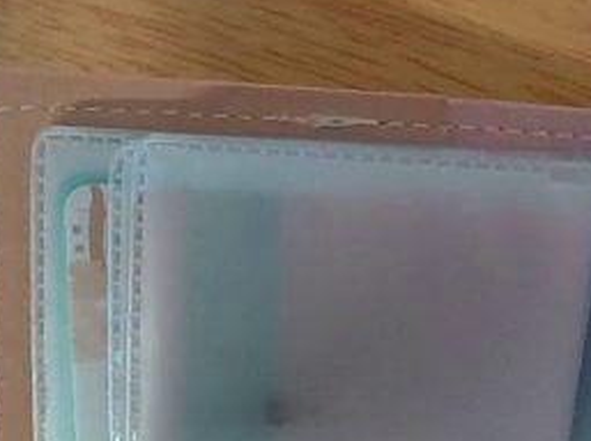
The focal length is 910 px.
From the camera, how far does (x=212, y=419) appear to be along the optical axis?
0.346 ft

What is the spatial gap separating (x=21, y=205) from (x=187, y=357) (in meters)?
0.026

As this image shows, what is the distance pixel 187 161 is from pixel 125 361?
2.4 cm

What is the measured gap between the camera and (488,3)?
0.390ft

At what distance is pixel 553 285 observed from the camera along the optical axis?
102 millimetres

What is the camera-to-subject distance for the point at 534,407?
104mm

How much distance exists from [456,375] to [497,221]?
0.018m

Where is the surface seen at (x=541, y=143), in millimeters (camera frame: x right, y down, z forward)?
(29, -9, 109)

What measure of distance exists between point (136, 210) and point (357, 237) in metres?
0.025

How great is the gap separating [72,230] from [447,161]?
0.141 ft

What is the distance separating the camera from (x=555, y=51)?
0.380 ft

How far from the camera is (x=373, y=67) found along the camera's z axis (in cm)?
12.7

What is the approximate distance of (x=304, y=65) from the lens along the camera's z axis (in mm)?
132

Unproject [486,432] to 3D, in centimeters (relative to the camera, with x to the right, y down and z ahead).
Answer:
(2.3, 2.5, 10.5)

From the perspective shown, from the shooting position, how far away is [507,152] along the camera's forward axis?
0.346 ft

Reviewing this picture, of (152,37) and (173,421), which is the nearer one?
(173,421)

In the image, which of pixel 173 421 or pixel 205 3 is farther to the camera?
pixel 205 3

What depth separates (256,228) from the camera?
10.2 cm

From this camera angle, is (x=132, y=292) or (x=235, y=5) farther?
(x=235, y=5)

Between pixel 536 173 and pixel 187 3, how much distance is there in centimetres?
6.4

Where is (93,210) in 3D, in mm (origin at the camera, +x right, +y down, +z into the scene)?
(-23, -1, 103)
